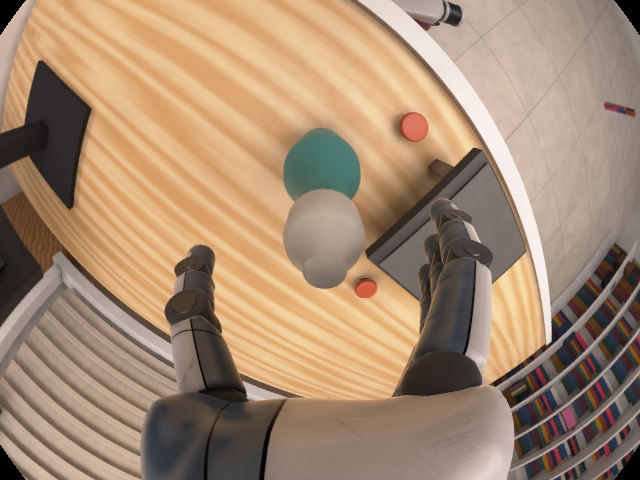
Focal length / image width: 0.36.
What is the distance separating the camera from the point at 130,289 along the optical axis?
0.475 metres

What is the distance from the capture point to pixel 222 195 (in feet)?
1.155

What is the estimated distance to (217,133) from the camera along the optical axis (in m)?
0.301

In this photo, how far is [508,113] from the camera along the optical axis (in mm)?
930

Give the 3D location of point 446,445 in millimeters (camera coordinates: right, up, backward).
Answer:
(18, -29, -19)

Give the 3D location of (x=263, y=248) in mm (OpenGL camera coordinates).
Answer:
(-102, -15, -404)

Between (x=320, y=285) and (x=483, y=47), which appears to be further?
(x=483, y=47)

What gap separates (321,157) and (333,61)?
224 millimetres

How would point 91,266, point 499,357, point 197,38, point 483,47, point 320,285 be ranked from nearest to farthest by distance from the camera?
point 320,285 → point 197,38 → point 91,266 → point 499,357 → point 483,47

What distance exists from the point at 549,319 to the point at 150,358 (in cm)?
162.3

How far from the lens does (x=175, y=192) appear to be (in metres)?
0.346

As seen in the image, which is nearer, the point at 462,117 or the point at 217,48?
the point at 217,48

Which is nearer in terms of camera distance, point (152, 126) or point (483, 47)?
point (152, 126)

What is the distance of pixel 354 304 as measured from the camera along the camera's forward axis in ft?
1.556

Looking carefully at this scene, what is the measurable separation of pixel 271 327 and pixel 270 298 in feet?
0.333

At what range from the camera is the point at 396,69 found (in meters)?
0.253

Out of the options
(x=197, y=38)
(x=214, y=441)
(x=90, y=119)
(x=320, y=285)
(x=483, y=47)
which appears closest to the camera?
(x=214, y=441)

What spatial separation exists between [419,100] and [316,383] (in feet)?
2.698

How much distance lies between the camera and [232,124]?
0.295 meters

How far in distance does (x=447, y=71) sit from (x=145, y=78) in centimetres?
48.4

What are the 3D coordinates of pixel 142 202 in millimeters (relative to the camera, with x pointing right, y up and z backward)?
(-350, 74, -352)

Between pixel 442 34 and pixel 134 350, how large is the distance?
2059 mm

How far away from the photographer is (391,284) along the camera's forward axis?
0.447 meters
